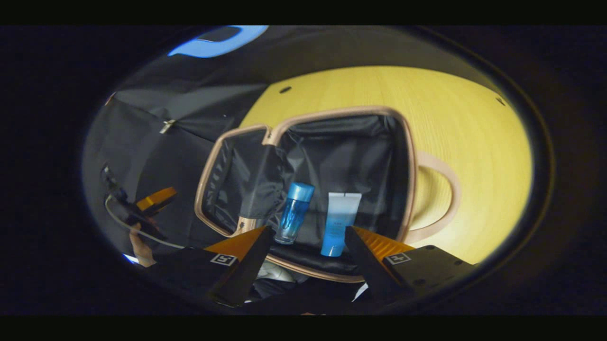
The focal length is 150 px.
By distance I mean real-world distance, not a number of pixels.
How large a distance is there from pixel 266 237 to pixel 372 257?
107 millimetres

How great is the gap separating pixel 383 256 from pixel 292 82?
0.671 meters

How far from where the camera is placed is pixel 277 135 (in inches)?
10.55

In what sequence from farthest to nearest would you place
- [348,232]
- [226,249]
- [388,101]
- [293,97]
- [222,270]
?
[293,97], [388,101], [348,232], [226,249], [222,270]

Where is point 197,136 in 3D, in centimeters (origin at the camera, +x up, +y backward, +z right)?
(26.8, -54.0, -55.7)

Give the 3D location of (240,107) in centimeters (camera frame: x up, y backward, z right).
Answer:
(41.4, -55.1, -31.2)

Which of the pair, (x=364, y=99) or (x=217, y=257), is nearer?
(x=217, y=257)

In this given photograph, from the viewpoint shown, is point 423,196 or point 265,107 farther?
point 265,107

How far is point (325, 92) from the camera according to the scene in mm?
370

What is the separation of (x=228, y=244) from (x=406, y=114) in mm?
430

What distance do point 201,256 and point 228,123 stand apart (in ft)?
2.471

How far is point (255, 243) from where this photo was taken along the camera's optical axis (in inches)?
4.32

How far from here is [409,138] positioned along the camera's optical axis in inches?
5.88

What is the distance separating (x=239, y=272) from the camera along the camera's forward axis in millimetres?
64

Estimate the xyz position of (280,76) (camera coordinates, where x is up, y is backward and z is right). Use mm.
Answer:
(550, -464, -106)

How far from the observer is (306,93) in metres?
0.401

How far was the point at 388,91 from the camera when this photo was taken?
0.270m

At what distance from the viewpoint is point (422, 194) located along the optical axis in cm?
19.0

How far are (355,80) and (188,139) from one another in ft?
2.632

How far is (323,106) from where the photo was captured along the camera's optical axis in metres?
0.354

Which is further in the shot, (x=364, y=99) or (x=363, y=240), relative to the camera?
(x=364, y=99)

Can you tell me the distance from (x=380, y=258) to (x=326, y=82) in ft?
1.831

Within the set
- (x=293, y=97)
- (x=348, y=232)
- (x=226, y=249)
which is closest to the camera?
(x=226, y=249)
